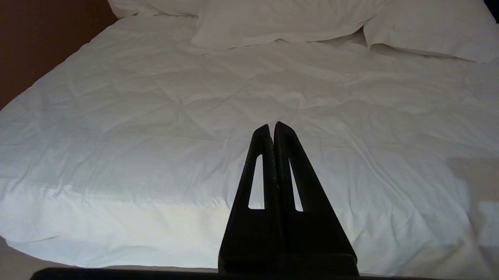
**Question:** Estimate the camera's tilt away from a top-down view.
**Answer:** around 46°

